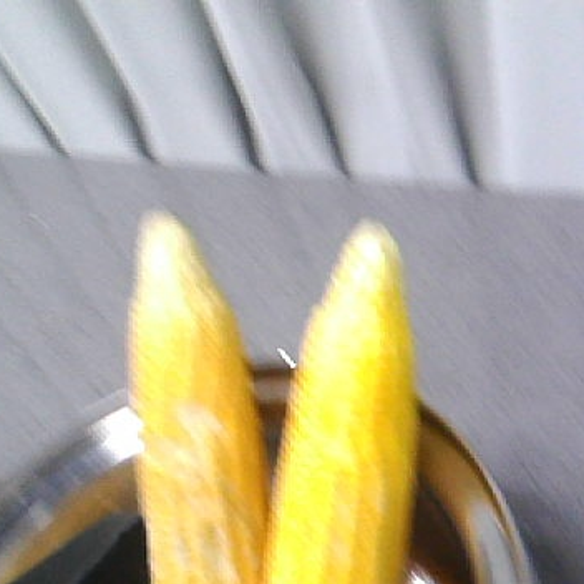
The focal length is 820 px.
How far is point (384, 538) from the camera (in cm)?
29.5
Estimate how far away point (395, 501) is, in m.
0.29
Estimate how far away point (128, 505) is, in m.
0.36
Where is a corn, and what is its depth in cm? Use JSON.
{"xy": [201, 463], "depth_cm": 31.2}
